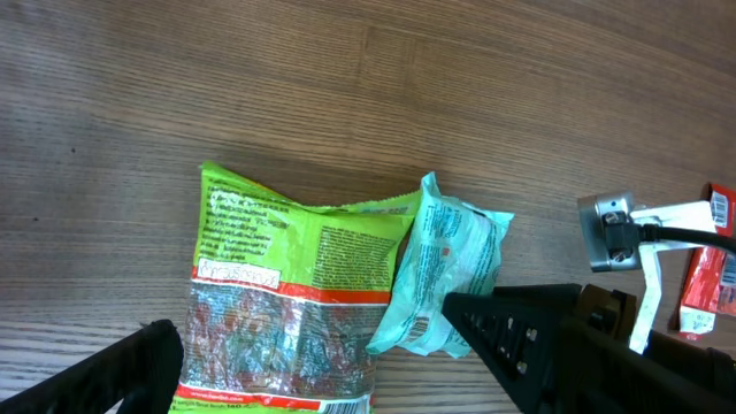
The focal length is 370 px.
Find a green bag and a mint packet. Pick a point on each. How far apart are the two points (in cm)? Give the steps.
Green bag: at (288, 286), depth: about 23.1 cm
Mint packet: at (452, 263), depth: about 25.1 cm
Difference across the image: about 10.7 cm
Depth difference = 25.1 - 23.1 = 2.0 cm
Straight-line distance = sqrt(difference across the image^2 + depth difference^2) = sqrt(10.7^2 + 2.0^2) = 10.9 cm
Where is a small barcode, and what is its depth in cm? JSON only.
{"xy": [420, 331], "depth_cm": 24.6}
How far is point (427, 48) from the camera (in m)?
0.277
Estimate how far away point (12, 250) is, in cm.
21.4
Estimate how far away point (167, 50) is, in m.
0.231
